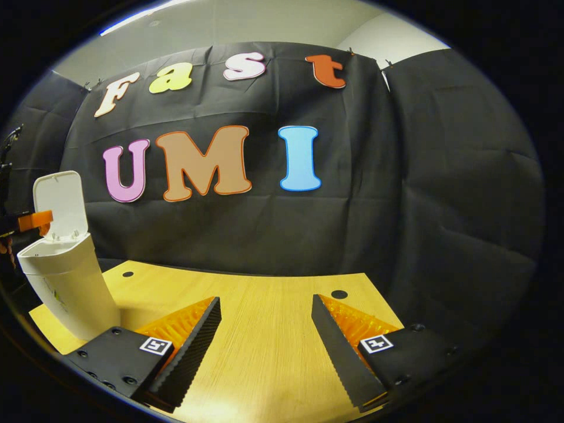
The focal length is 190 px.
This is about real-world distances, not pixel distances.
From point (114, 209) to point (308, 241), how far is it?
88.2 centimetres

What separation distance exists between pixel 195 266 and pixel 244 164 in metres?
0.535

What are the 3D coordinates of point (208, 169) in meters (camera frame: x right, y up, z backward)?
(-0.281, 0.194, -0.708)

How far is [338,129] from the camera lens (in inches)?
28.16

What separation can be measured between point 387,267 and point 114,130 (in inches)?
59.47

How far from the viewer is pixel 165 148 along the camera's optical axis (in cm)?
68.1

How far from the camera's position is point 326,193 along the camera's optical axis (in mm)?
745

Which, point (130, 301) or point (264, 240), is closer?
point (130, 301)

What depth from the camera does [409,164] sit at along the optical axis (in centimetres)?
71.0

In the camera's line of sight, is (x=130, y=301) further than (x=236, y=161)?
No

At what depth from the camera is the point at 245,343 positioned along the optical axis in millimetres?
335

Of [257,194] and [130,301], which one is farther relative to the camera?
[257,194]

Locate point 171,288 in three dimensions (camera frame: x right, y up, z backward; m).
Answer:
(-0.382, -0.301, -0.543)

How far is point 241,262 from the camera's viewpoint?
2.521 feet

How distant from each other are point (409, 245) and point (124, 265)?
1.330 metres

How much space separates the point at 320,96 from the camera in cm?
69.2

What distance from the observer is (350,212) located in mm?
761
